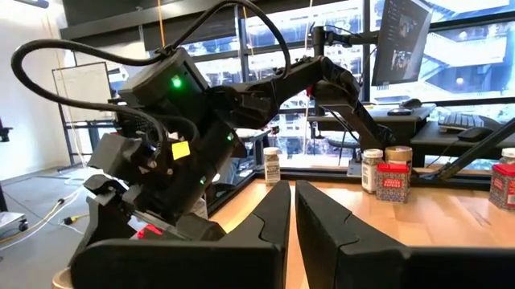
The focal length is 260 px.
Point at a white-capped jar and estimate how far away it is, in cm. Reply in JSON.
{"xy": [272, 168], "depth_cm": 75.8}
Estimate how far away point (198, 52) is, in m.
3.69
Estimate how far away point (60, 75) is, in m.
3.54
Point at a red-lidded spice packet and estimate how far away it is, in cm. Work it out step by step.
Pixel: (392, 172)
Edge pixels: (393, 164), (393, 201)
Size in pixels = 201 - 164 = 37 px
True size ≈ 8.8 cm
Depth = focal length × true size / size in pixels = 260 × 8.8 / 37 = 61.8 cm
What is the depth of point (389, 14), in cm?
99.1
